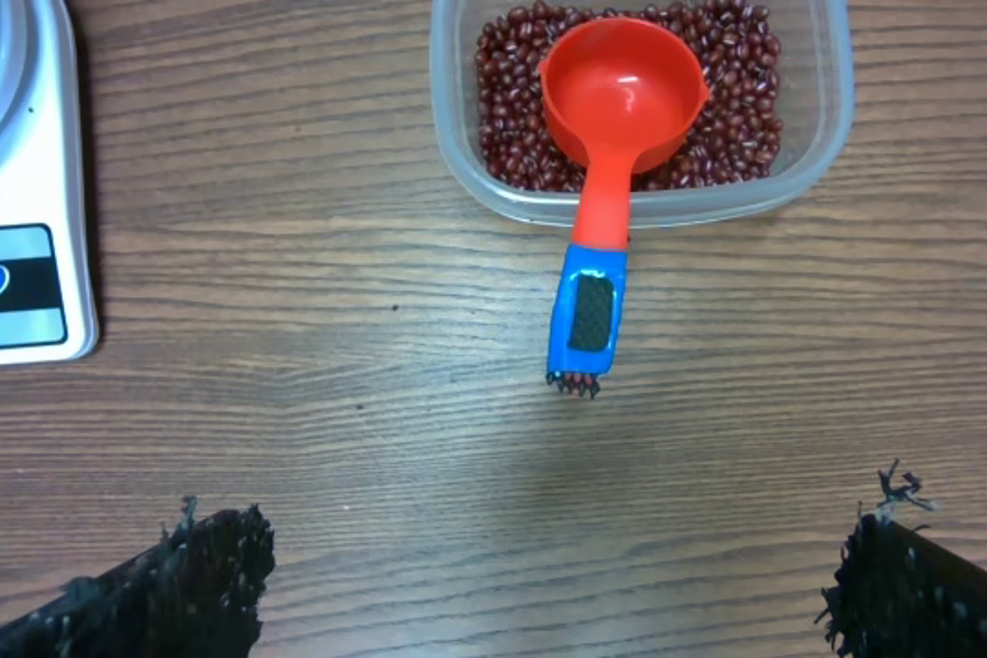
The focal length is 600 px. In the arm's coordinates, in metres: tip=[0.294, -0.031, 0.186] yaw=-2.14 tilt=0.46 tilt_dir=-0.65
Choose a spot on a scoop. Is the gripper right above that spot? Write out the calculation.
Scoop: pixel (626, 92)
Where the gripper would land: (547, 409)
Gap right in the image ~ 0.033 m
Gap up in the image ~ 0.143 m
Image right, in the arm's axes = (cos(yaw), sin(yaw)) = (cos(-2.14), sin(-2.14)) = (-0.539, -0.842)
Image up, in the arm's axes = (-sin(yaw), cos(yaw)) = (0.842, -0.539)
Move = gap right * image right + gap up * image up = 0.033 * (-0.539, -0.842) + 0.143 * (0.842, -0.539) = (0.103, -0.105) m
New position = tip + move = (0.294, -0.031) + (0.103, -0.105) = (0.397, -0.136) m
Distance to move = sqrt(0.103**2 + (-0.105)**2) = 0.147 m
Lined up (within 0.02 m)? 0.147 >= 0.02, so no
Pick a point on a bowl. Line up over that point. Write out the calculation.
Bowl: pixel (808, 39)
Where the gripper would land: (547, 409)
Gap right in the image ~ 0.104 m
Gap up in the image ~ 0.154 m
Image right, in the arm's axes = (cos(yaw), sin(yaw)) = (cos(-2.14), sin(-2.14)) = (-0.539, -0.842)
Image up, in the arm's axes = (-sin(yaw), cos(yaw)) = (0.842, -0.539)
Move = gap right * image right + gap up * image up = 0.104 * (-0.539, -0.842) + 0.154 * (0.842, -0.539) = (0.074, -0.171) m
New position = tip + move = (0.294, -0.031) + (0.074, -0.171) = (0.368, -0.202) m
Distance to move = sqrt(0.074**2 + (-0.171)**2) = 0.186 m
Lined up to begin with (within 0.02 m)? 0.186 >= 0.02, so no
